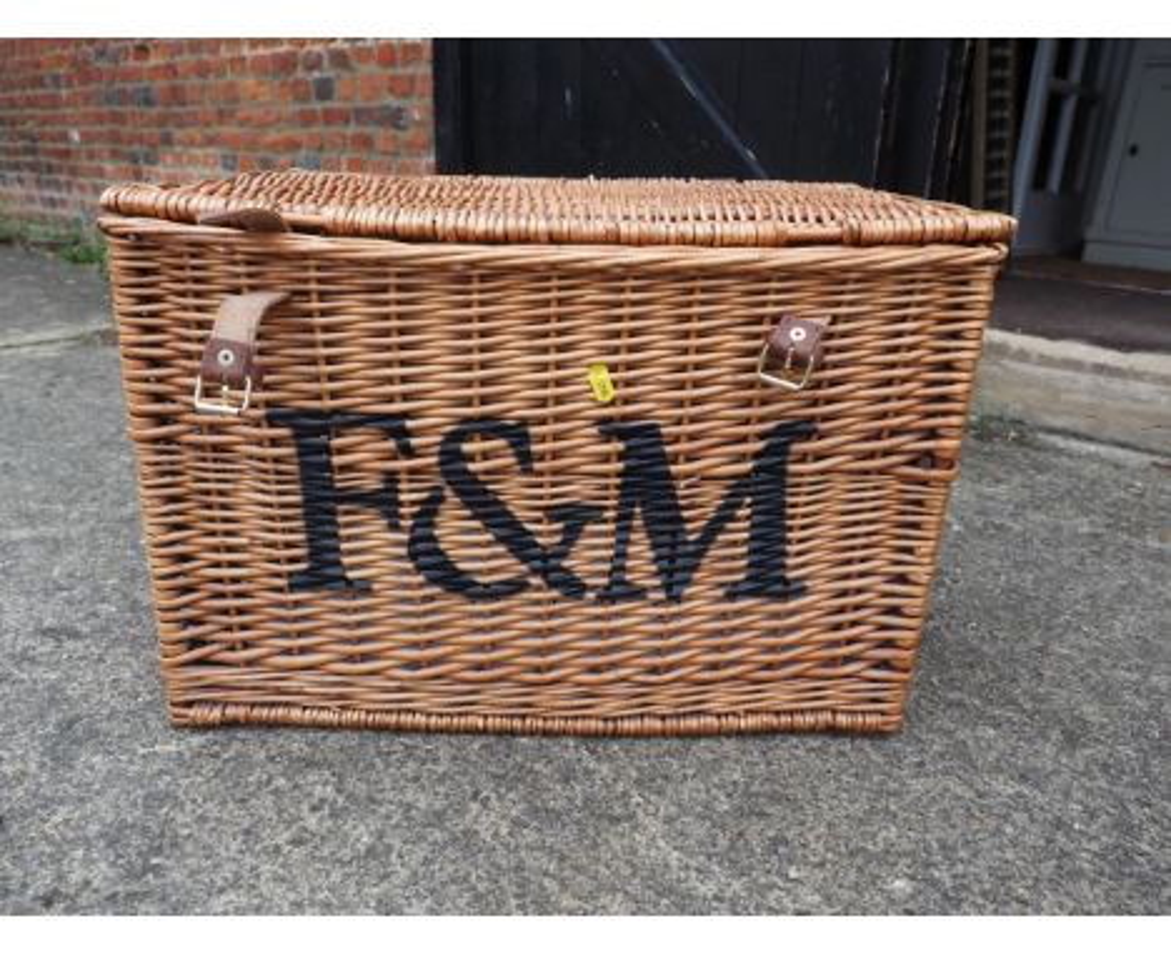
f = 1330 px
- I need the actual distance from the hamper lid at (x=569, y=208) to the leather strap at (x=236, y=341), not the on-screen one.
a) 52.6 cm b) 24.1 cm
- b
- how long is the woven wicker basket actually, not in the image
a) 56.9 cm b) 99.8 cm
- a
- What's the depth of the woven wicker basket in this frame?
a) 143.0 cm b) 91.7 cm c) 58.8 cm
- b
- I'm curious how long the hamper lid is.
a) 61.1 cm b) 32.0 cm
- a
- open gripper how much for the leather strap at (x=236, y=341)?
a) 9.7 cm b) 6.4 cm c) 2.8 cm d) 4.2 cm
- c
